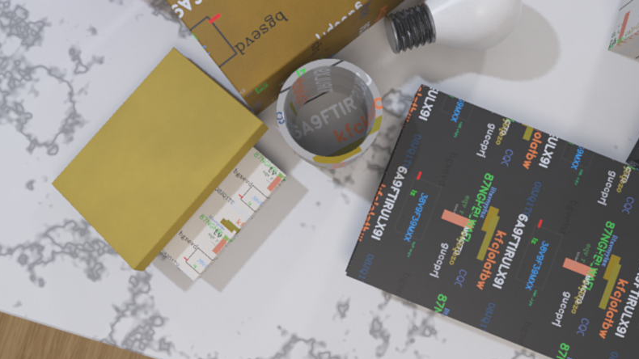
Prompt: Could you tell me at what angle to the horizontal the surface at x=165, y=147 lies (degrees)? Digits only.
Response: 14

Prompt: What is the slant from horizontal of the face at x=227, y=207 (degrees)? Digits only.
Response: 0

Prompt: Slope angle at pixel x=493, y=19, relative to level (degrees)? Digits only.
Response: 38

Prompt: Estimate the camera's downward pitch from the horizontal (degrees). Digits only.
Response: 85

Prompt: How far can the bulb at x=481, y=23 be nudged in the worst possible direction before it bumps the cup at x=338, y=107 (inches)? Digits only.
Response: 1.2

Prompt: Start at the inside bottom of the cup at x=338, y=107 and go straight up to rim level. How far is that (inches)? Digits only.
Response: 2.1

